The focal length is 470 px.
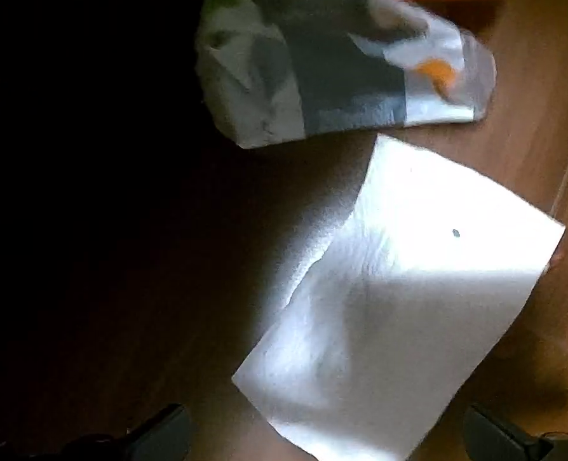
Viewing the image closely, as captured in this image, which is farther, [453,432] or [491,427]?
[453,432]

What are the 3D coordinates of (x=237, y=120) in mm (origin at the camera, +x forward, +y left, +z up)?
(189, 19, 45)

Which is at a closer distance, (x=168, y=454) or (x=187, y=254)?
(x=168, y=454)

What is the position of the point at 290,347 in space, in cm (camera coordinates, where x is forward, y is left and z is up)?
(18.4, -0.2, -4.6)

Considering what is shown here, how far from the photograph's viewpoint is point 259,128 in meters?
0.190

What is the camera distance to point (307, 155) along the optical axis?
0.632ft

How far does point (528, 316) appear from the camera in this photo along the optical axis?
0.558 feet

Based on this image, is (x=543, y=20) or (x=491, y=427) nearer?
(x=491, y=427)

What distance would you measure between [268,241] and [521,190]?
0.346ft

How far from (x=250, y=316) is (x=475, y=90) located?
0.130 m

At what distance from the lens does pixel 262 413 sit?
0.182 m

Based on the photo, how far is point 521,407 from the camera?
0.165 meters

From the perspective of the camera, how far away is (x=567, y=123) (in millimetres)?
177

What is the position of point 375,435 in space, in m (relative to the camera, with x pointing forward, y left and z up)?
(0.172, -0.035, -0.080)

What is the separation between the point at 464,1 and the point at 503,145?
7.4 cm

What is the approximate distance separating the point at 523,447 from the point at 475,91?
0.138m

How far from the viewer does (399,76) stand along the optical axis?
0.172m

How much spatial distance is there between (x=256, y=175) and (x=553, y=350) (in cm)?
14.1

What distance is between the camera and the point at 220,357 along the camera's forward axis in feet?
0.620

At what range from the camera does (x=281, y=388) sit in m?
0.182

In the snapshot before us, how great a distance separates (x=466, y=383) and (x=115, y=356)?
5.85 inches
